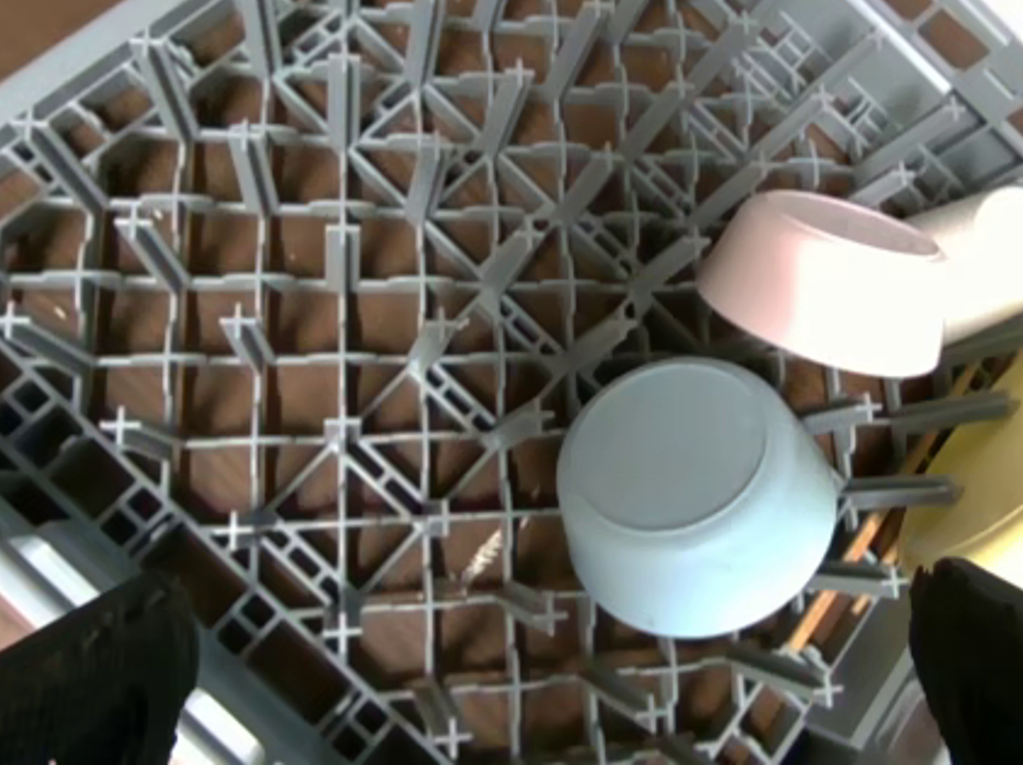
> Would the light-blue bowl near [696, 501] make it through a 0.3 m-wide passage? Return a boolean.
true
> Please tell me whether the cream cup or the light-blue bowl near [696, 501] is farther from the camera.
the cream cup
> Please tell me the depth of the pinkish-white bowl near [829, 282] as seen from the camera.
0.333 m
